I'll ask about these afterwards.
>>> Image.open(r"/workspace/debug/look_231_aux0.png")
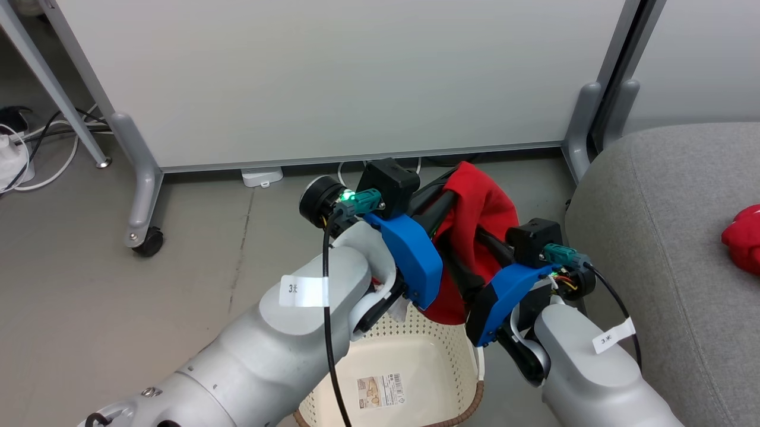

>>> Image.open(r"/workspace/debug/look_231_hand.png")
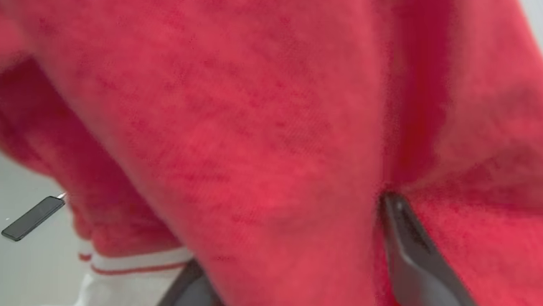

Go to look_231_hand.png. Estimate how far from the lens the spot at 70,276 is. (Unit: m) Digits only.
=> 0.843
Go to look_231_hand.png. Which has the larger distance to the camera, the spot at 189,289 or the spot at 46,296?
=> spot at 46,296
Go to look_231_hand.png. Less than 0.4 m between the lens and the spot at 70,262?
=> no
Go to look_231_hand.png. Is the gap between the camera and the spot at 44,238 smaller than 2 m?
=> yes
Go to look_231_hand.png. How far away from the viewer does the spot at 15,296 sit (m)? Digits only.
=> 0.838
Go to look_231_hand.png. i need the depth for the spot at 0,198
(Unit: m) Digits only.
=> 1.235
